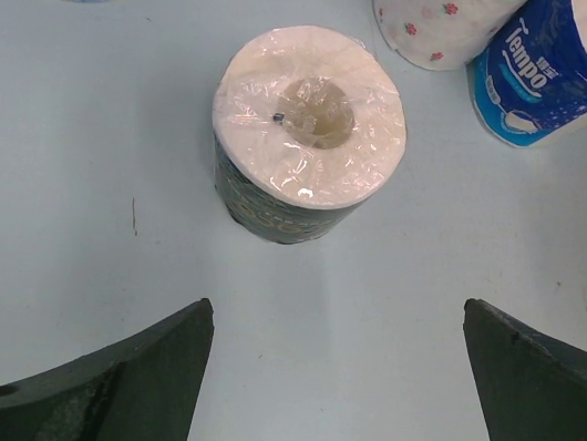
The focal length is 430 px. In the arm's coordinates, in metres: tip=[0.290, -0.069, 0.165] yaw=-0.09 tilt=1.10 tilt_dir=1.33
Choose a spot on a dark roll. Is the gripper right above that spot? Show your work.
Dark roll: pixel (308, 131)
Where the gripper would land: (278, 325)
Error right in the picture ≈ 0.001 m
Error up in the picture ≈ 0.091 m
Picture right, in the arm's axes = (cos(yaw), sin(yaw)) = (cos(-0.09), sin(-0.09)) = (0.996, -0.090)
Picture up, in the arm's axes = (-sin(yaw), cos(yaw)) = (0.090, 0.996)
Move = error right × picture right + error up × picture up = 0.001 × (0.996, -0.090) + 0.091 × (0.090, 0.996) = (0.009, 0.091) m
Goal = tip + move = (0.290, -0.069) + (0.009, 0.091) = (0.299, 0.022) m
Length of the move = √(0.009² + 0.091²) = 0.091 m
Lined up (within 0.02 m)? 0.091 ≥ 0.02, so no
